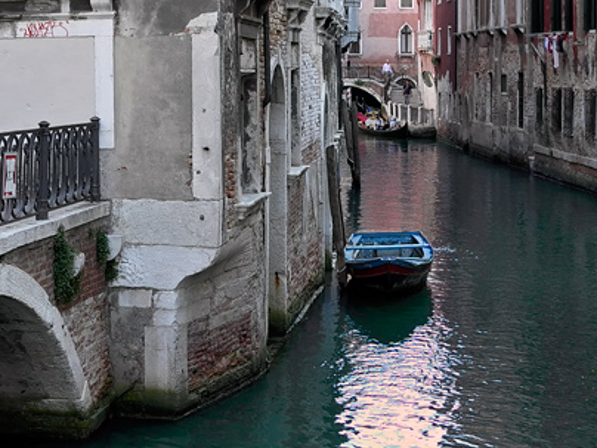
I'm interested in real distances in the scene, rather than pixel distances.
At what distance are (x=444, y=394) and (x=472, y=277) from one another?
23.9 ft

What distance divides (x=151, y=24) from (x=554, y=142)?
1092 inches

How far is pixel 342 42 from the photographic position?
1278 inches

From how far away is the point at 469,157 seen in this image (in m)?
48.6

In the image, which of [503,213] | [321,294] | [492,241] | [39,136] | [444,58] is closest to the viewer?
[39,136]

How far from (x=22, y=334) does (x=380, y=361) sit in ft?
18.4

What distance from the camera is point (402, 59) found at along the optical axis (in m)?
67.9

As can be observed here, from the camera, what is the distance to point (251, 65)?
1381 centimetres

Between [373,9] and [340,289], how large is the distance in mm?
49042

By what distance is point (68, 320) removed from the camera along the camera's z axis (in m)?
11.8

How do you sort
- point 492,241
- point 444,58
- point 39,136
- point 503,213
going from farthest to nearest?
point 444,58 → point 503,213 → point 492,241 → point 39,136

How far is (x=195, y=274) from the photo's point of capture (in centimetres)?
1256

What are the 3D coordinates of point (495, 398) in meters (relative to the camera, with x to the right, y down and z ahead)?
(1.93, 1.71, 14.43)

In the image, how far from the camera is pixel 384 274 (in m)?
19.5

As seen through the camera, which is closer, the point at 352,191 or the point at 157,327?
the point at 157,327

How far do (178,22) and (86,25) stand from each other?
801mm

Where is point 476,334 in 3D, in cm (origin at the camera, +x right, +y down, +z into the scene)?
(212, 132, 1752)

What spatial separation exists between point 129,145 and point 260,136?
2.34m

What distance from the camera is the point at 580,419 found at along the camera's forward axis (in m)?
13.6

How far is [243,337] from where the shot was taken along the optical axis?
14.3m

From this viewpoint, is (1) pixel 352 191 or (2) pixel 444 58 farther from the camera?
(2) pixel 444 58

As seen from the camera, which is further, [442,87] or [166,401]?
[442,87]

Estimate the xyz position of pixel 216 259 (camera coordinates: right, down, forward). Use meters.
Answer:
(-0.71, 0.31, 12.55)
